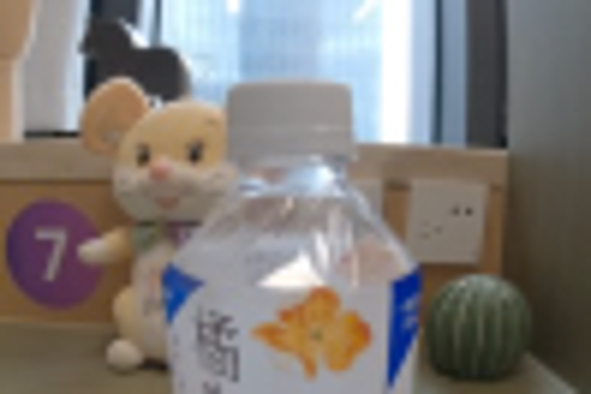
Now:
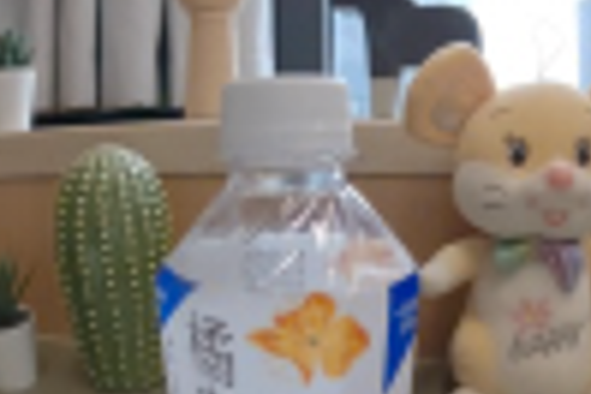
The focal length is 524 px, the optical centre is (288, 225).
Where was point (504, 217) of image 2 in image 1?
[134, 205]
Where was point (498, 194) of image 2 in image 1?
[126, 186]
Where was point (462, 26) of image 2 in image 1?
[168, 63]
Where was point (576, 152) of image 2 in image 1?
[186, 153]
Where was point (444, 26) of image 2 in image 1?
[155, 62]
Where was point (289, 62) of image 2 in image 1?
hidden
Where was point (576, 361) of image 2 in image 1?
hidden
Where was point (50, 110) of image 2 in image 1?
out of view
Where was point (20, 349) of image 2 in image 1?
out of view
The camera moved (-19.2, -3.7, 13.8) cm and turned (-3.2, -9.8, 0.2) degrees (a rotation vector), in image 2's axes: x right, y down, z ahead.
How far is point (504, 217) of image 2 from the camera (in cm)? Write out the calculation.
Match in image 1: (134, 205)
Lens distortion: too large to triangulate
Depth by eye ≈ 31.3 cm
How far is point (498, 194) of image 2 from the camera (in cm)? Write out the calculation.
Match in image 1: (126, 186)
Lens distortion: too large to triangulate
Depth by eye ≈ 30.8 cm
